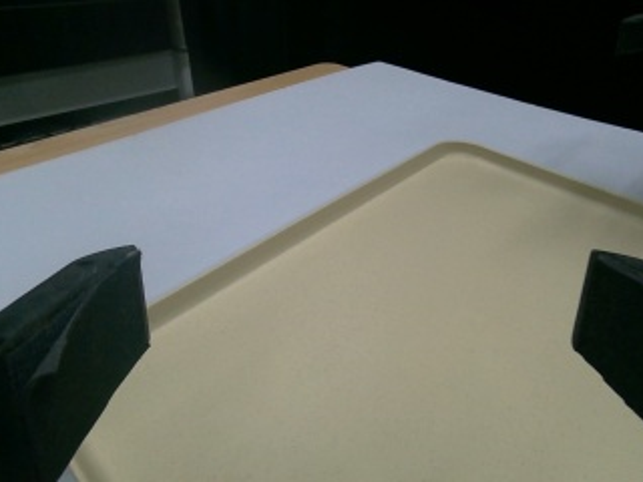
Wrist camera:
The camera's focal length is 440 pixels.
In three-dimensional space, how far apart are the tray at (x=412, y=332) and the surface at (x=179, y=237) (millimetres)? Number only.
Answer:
166
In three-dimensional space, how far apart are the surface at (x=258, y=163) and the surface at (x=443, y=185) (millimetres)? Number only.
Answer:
160
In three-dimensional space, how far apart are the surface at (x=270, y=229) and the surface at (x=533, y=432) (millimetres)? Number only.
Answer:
197
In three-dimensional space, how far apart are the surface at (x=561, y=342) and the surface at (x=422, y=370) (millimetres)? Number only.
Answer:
83
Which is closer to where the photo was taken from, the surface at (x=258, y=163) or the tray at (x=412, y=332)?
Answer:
tray at (x=412, y=332)
